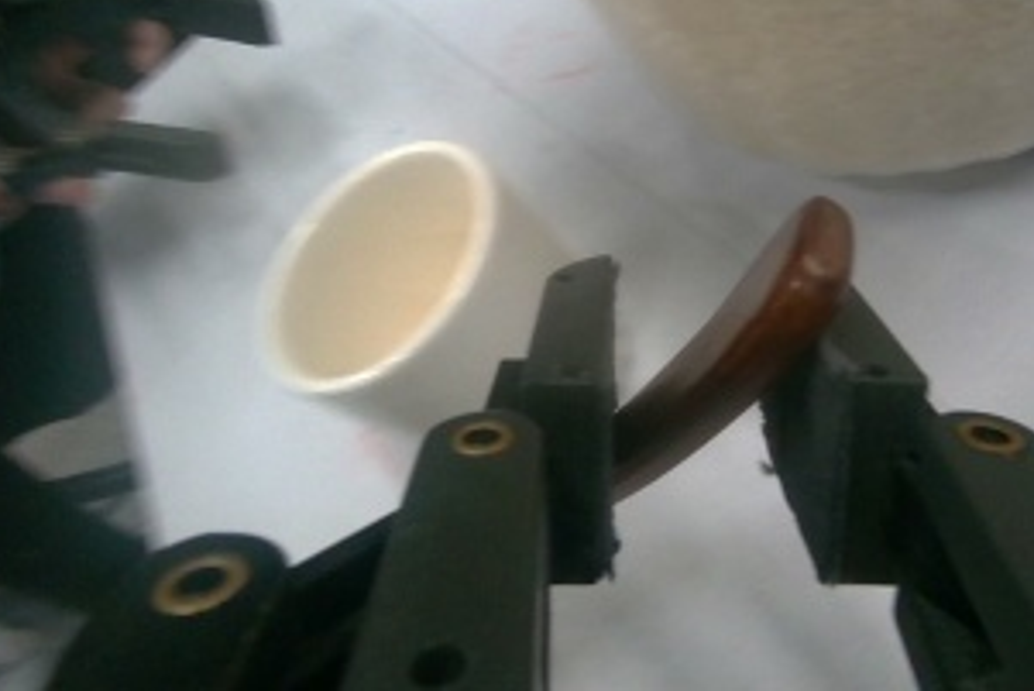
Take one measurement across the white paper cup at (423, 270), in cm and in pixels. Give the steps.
Physical span: about 5.5 cm
Edge pixels: (329, 396), (494, 176)
Apparent span = sqrt((494 - 329)^2 + (396 - 176)^2) = 275 px
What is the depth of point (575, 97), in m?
0.270
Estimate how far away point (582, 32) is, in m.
0.288
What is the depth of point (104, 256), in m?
0.378
